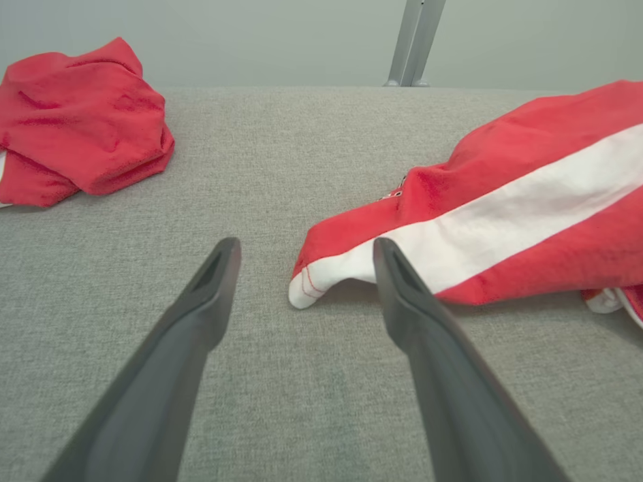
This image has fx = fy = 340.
How far is the garment seen at (541,199) from me, looking through this camera (cm)? Roughly is fine. Just the number.
17
How far is the surface at (466,111) from me, looking through this camera (cm)? Roughly is fine. Just the number.
35
How far is the surface at (495,100) from me, looking through this camera (cm)? Roughly is fine. Just the number.
38
How far is the surface at (172,111) from me, looking through this camera (cm)? Roughly is fine. Just the number.
30
How far is the surface at (387,185) from me, looking through this camera (cm)? Roughly is fine. Just the number.
24
How far is the surface at (306,105) from me, looking through this camera (cm)? Roughly is fine. Just the number.
32
The surface at (337,287) or the surface at (71,468), which one's closer?
surface at (71,468)
Please estimate how far the garment seen at (541,199) lies from the surface at (466,111). I need it in cm. Roughly is fine. Just the number.
21
